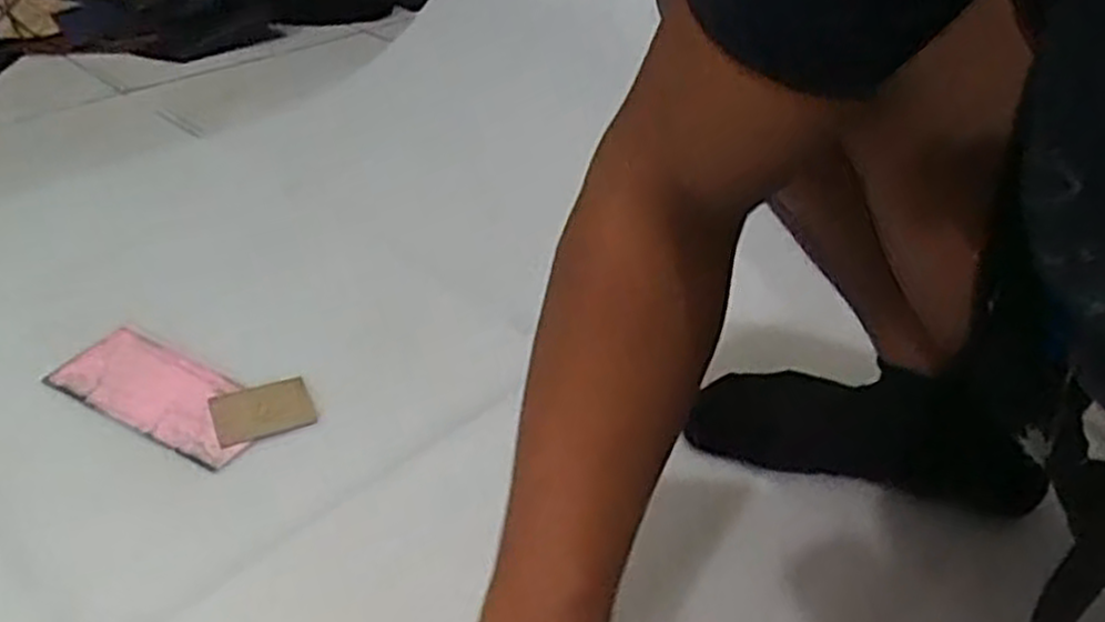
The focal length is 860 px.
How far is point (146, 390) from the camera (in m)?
0.650
